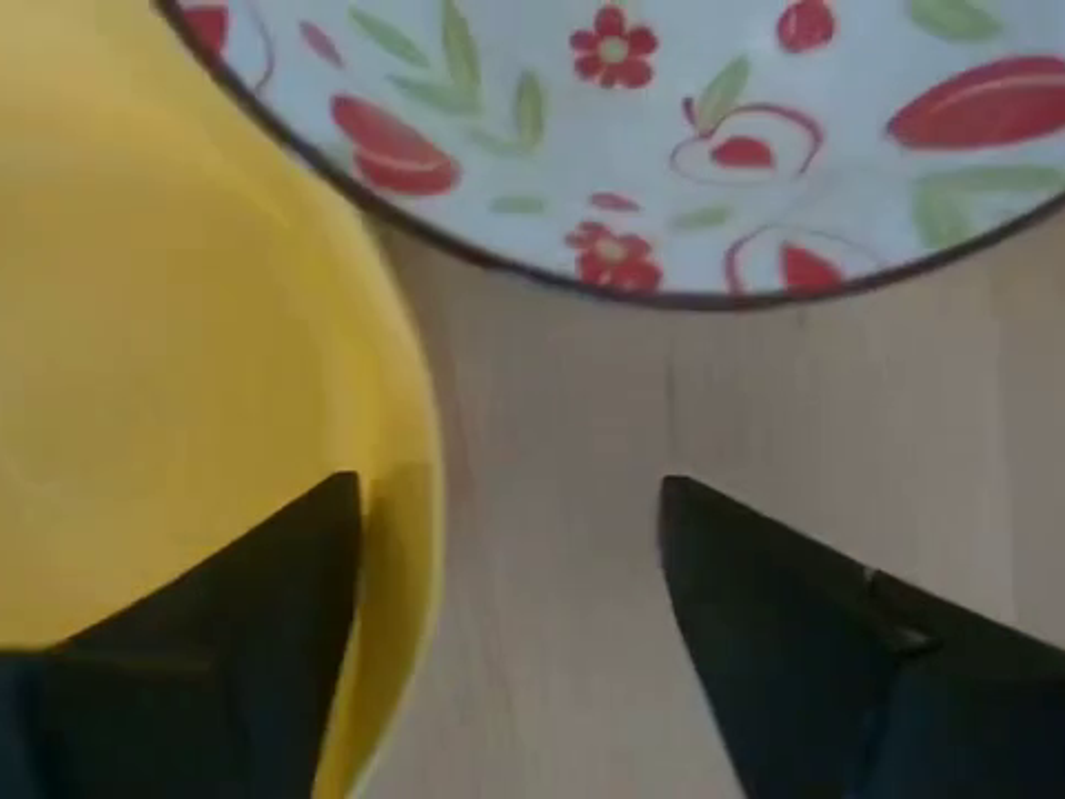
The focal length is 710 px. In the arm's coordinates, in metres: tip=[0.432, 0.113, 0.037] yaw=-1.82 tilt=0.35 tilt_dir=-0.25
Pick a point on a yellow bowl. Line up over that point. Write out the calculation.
Yellow bowl: at (78, 342)
Going straight down, the gripper lands at: (503, 497)
Gap right in the image ≈ -0.076 m
Gap up in the image ≈ 0.028 m
Image right, in the arm's axes = (cos(yaw), sin(yaw)) = (cos(-1.82), sin(-1.82)) = (-0.247, -0.969)
Image up, in the arm's axes = (-sin(yaw), cos(yaw)) = (0.969, -0.247)
Move = gap right × image right + gap up × image up = -0.076 × (-0.247, -0.969) + 0.028 × (0.969, -0.247) = (0.046, 0.067) m
Goal = tip + move = (0.432, 0.113) + (0.046, 0.067) = (0.478, 0.180) m
Length of the move = √(0.046² + 0.067²) = 0.081 m
Lined up already (within 0.02 m)? 0.081 ≥ 0.02, so no
